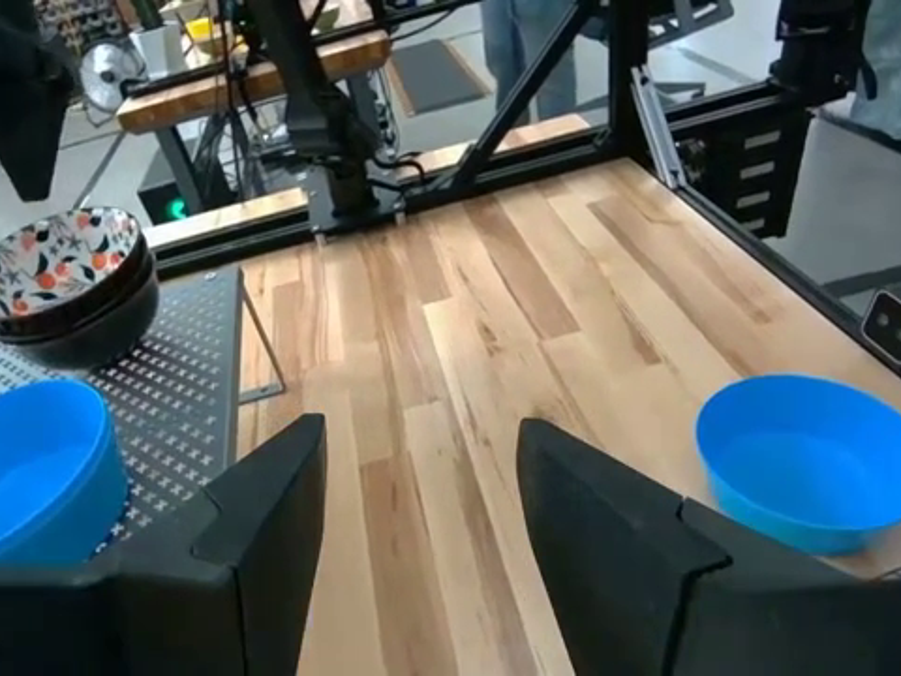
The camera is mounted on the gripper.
Quick check: is the white floral-patterned mini bowl at (66, 250) within 7.5 inches of the fingertips on the gripper, as the crow flies?
Answer:
No.
Answer up or down. In the frame, which way is the white floral-patterned mini bowl at (66, 250) from the blue bowl at (817, 459)?
Answer:
Up.
On which side of the gripper does the blue bowl at (817, 459) appear in the picture, right or left?
Answer:
Right.
Does a forward move of 16 inches leave the gripper's fingertips short of the blue bowl at (817, 459)?
Answer:
No.
